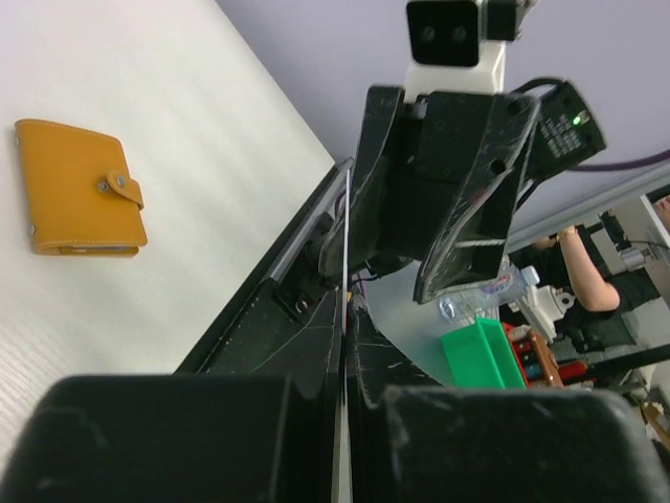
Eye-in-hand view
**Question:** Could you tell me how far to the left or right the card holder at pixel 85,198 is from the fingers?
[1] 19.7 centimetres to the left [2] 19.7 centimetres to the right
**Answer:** [1]

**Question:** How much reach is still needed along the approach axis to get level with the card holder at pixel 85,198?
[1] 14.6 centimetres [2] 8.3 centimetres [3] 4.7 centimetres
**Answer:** [1]

